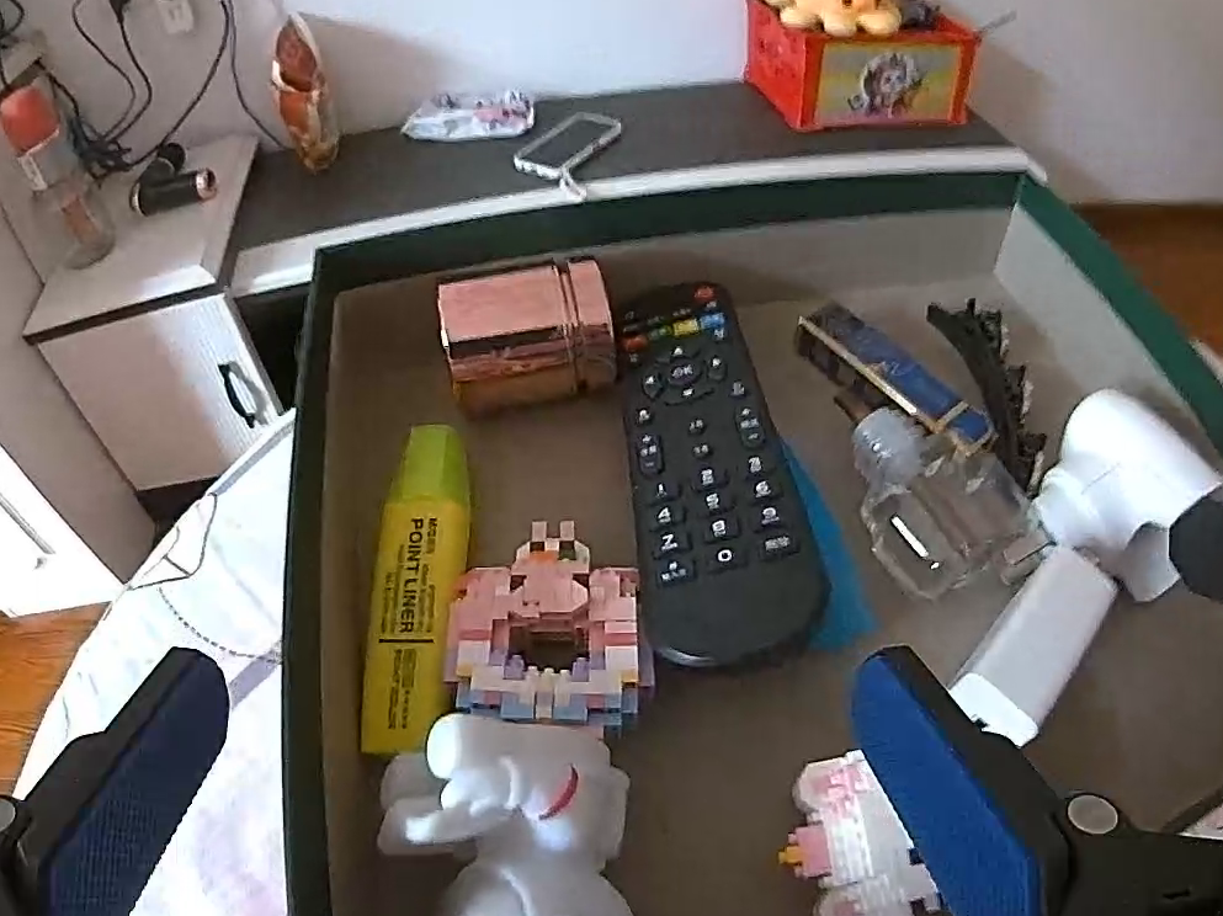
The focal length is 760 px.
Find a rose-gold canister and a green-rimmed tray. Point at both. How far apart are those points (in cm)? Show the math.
Rose-gold canister: at (528, 347), depth ≈ 22.8 cm
Green-rimmed tray: at (303, 612), depth ≈ 16.0 cm
Difference across the image ≈ 8.2 cm
Depth difference = 22.8 − 16.0 = 6.8 cm
Distance = √(difference across the image² + depth difference²) = √(8.2² + 6.8²) = 10.7 cm
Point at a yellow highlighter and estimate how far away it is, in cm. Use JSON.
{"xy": [418, 600], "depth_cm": 19.7}
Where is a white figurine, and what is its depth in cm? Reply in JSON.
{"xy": [516, 871], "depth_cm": 12.7}
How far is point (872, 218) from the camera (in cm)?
25.7
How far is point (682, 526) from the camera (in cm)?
18.8
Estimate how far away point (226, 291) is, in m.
0.859
